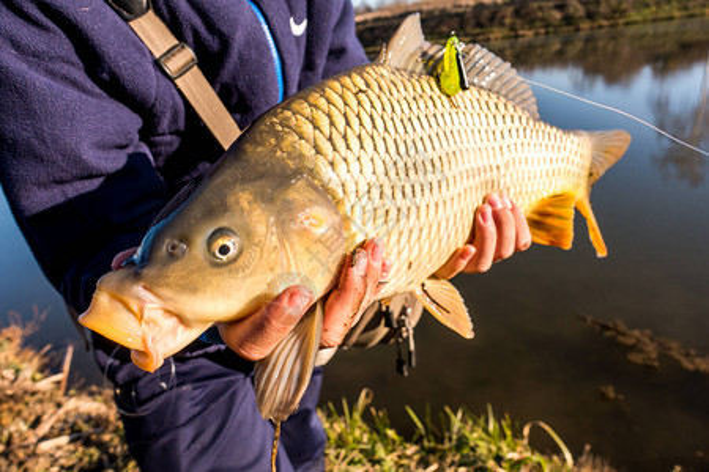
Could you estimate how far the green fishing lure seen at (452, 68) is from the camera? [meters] The green fishing lure seen at (452, 68) is at a depth of 0.540 m.
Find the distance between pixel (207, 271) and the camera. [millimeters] The estimated depth of pixel (207, 271) from the camera is 398 mm.
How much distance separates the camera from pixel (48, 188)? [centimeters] From the viewpoint of this photo, pixel (48, 188) is 54.9 cm away.
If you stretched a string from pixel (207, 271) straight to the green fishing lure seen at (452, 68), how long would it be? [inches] Measured point to point, pixel (207, 271) and the green fishing lure seen at (452, 68) are 10.7 in apart.
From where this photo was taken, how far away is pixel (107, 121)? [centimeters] The camera sees pixel (107, 121) at a depth of 56.6 cm.
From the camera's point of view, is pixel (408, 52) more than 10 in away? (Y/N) Y
